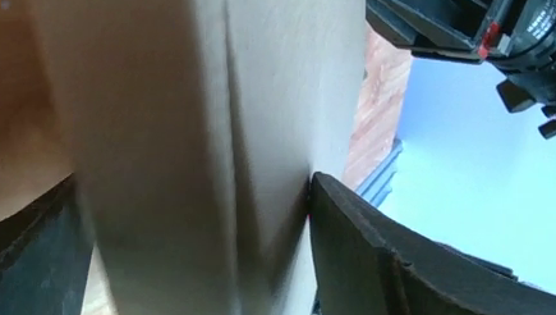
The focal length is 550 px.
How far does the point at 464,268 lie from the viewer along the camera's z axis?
9.3cm

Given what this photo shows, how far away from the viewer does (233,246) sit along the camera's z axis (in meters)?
0.11

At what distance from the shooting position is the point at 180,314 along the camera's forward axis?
12.2 cm

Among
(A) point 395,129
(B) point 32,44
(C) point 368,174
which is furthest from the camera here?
(A) point 395,129

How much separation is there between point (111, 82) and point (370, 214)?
59mm

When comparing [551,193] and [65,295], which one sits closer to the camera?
[65,295]

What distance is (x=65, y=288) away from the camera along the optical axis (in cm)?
11.7

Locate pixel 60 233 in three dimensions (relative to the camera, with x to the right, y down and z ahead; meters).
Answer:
(-0.045, 0.016, 0.111)

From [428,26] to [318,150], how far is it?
0.537 feet

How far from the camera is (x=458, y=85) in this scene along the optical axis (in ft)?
2.35

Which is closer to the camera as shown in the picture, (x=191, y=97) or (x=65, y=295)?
(x=191, y=97)

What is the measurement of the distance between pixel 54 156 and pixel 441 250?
11.2 cm

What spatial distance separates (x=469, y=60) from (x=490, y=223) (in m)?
0.49

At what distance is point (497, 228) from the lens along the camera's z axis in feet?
2.48

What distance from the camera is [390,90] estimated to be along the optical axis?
59.5cm

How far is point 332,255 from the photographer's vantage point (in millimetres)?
127

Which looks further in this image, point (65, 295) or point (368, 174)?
point (368, 174)

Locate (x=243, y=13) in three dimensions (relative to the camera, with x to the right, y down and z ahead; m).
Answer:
(-0.006, -0.024, 0.090)

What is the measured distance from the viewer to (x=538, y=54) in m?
0.34

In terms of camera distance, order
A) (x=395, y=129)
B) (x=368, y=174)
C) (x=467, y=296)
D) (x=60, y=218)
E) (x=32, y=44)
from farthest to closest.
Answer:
(x=395, y=129), (x=368, y=174), (x=32, y=44), (x=60, y=218), (x=467, y=296)

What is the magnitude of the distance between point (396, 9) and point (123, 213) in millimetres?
222

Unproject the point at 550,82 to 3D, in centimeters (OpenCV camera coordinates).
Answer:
(16.6, -4.7, 36.1)
